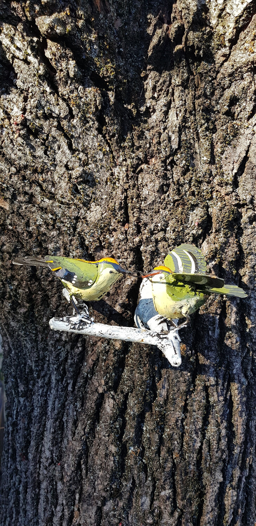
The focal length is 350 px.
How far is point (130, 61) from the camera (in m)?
0.394
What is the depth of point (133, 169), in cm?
41.3
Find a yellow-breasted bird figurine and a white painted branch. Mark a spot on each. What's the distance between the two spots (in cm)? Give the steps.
Yellow-breasted bird figurine: at (80, 274), depth ≈ 34.4 cm
White painted branch: at (122, 334), depth ≈ 36.9 cm
Offset in the image plane ≈ 7.7 cm
Depth offset = 36.9 - 34.4 = 2.5 cm
Distance = sqrt(offset in the image plane^2 + depth offset^2) = sqrt(7.7^2 + 2.5^2) = 8.1 cm
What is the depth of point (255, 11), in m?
0.358
